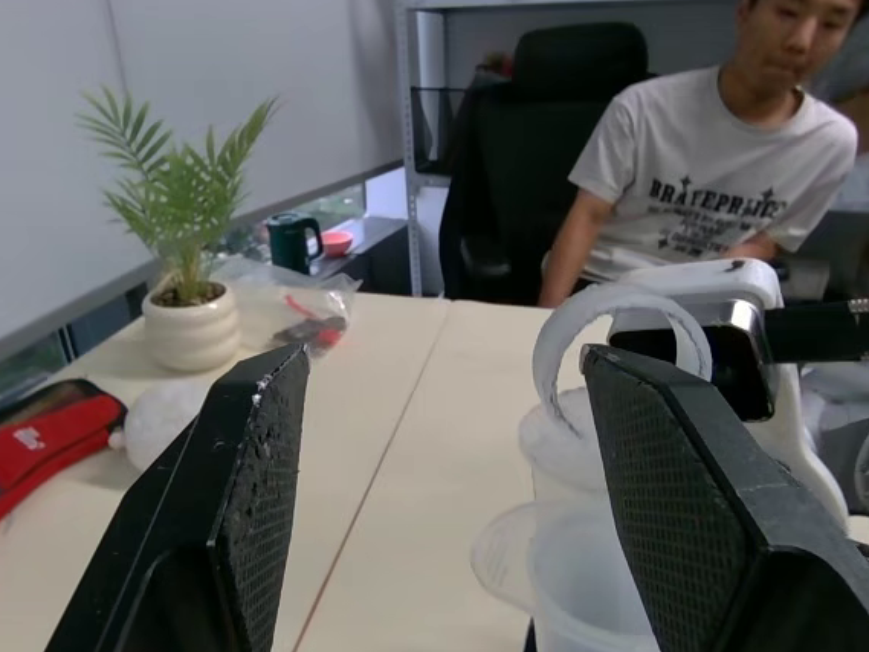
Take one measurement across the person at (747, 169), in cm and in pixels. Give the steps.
Real size ≈ 41.7 cm
Opposite edges: (658, 77), (810, 234)
Apparent size = √((810 − 658)² + (234 − 77)²) = 219 px
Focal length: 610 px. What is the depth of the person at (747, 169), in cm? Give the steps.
Depth = focal length × real size ÷ apparent size = 610 × 41.7 ÷ 219 = 116.2 cm
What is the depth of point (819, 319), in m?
0.160
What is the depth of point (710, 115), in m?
1.055
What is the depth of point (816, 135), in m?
1.038
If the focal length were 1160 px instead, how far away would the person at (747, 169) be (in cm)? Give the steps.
Depth = focal length × real size ÷ apparent size = 1160 × 41.7 ÷ 219 = 220.9 cm
